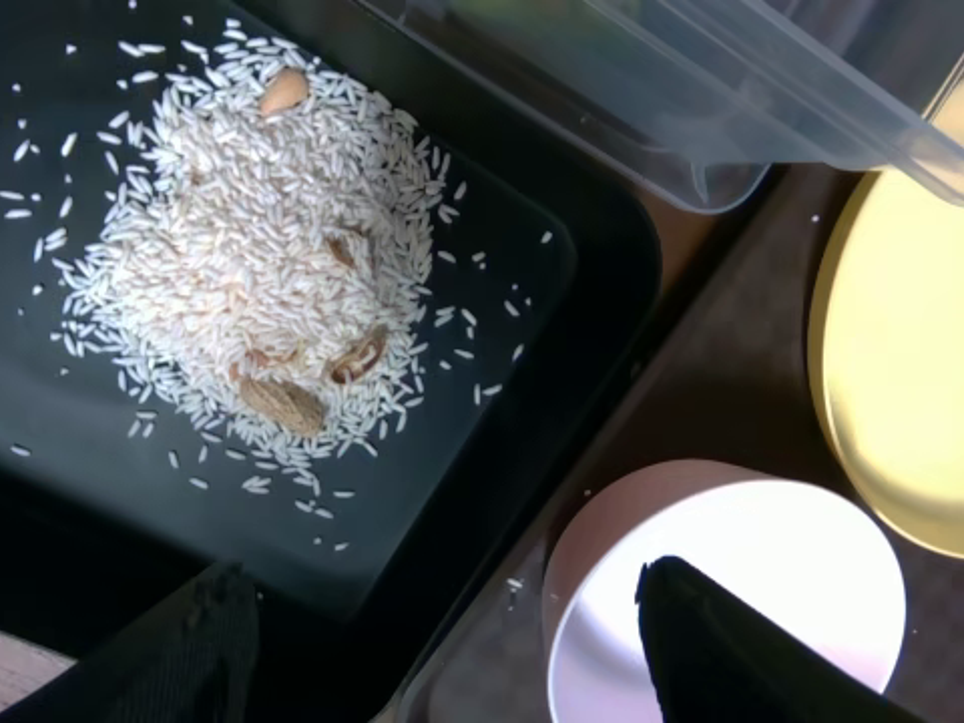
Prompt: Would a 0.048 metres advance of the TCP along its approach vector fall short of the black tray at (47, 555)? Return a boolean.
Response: True

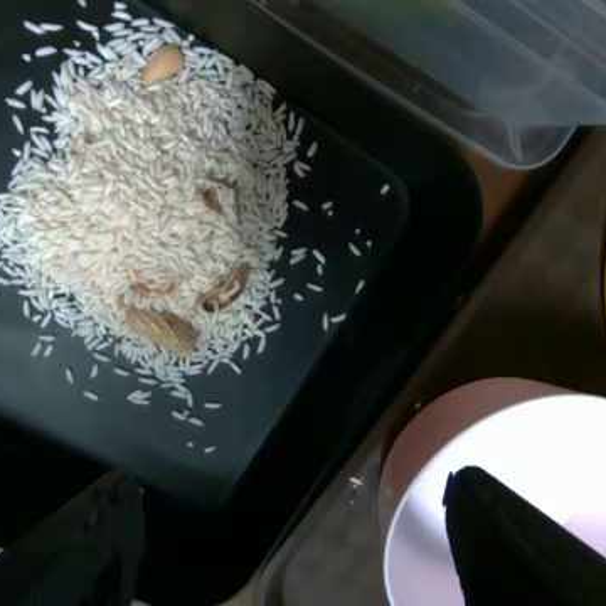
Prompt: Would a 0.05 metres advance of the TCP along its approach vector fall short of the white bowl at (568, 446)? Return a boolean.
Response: True

